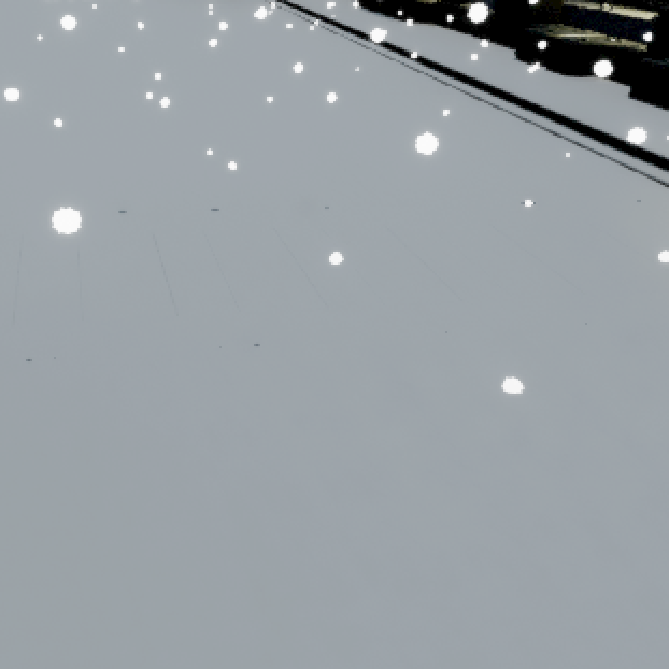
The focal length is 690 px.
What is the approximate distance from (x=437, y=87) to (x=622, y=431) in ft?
41.1

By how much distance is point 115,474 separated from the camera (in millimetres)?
4279

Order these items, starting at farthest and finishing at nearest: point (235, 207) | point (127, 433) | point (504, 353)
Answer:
point (235, 207) > point (504, 353) > point (127, 433)

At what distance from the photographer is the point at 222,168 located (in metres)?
9.51

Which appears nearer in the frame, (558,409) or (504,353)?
(558,409)

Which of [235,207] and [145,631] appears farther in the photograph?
[235,207]

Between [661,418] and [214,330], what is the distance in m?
3.56

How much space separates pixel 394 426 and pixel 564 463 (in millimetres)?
1150

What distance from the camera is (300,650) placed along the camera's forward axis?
11.6 feet

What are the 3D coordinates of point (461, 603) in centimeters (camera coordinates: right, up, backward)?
(64, -141, -397)

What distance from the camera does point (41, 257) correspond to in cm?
655

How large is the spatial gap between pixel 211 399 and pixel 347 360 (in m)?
1.27

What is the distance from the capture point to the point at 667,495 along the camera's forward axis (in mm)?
5009

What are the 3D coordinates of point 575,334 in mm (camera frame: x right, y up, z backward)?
(2138, 40, -6743)

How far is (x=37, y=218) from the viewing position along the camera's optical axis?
732 centimetres

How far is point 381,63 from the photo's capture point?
18332 millimetres

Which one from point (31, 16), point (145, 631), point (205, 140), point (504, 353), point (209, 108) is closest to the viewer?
point (145, 631)

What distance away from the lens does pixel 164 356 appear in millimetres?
5429

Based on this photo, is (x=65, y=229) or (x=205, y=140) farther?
(x=205, y=140)

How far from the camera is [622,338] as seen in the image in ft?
22.3

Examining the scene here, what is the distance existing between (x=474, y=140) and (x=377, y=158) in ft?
8.01

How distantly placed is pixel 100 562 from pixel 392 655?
1.58m

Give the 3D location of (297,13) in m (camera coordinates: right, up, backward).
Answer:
(-1.49, 12.46, -25.74)
